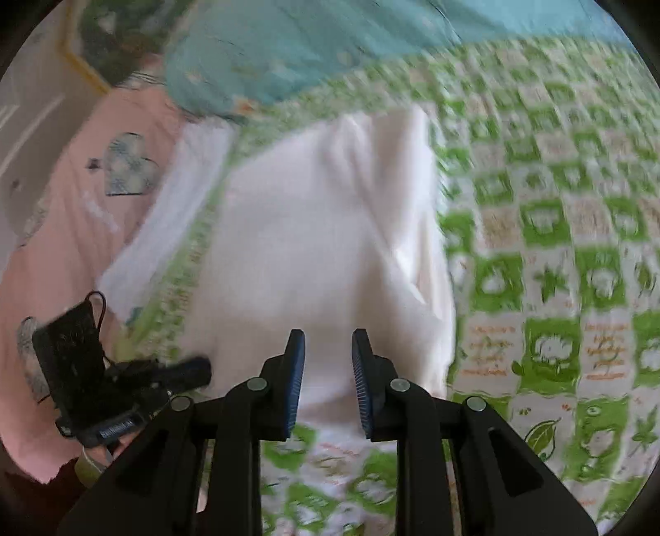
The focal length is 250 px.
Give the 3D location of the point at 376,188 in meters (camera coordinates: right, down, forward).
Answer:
(0.039, -0.066, 0.192)

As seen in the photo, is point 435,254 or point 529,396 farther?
point 435,254

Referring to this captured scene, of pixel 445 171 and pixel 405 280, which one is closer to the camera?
pixel 405 280

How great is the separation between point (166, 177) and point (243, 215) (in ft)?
1.999

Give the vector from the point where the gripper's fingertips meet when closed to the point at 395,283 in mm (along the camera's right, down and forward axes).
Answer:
(37, -30, 9)

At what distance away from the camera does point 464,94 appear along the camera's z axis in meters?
0.236

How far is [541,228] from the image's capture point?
5.11 inches

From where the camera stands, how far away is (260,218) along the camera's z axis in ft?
0.749

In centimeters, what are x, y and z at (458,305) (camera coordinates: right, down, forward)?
(8.7, 2.2, 15.3)

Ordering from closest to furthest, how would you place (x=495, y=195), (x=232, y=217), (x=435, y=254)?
(x=435, y=254) < (x=495, y=195) < (x=232, y=217)

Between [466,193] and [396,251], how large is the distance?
0.363ft

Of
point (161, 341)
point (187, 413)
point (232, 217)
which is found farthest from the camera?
point (161, 341)

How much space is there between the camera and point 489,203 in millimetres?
174

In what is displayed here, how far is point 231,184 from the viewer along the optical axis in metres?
0.284

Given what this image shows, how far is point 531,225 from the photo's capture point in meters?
0.137

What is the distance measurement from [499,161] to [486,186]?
3.9cm

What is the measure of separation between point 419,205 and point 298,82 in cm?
47.0

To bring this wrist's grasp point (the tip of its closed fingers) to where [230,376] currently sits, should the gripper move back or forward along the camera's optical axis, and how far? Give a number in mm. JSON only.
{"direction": "forward", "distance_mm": 39}

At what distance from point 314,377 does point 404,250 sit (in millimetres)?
94

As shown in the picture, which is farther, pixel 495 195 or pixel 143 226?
pixel 143 226

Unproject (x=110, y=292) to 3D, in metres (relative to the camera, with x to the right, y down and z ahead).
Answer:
(-0.561, 0.052, 0.479)

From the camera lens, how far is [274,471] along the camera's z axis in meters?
0.147

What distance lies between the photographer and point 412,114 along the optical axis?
0.687 feet

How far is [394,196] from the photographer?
17.9cm

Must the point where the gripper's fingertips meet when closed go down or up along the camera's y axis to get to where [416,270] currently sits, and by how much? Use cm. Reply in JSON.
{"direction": "up", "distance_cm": 3.7}

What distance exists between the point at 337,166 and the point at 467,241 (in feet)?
0.428

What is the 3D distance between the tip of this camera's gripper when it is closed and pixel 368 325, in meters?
0.025
